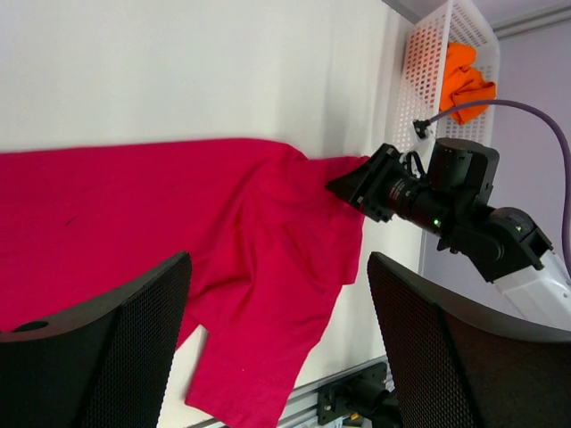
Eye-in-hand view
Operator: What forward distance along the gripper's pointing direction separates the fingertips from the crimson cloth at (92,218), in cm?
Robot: 15.1 cm
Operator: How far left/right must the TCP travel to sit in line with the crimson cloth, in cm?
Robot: left by 19.8 cm
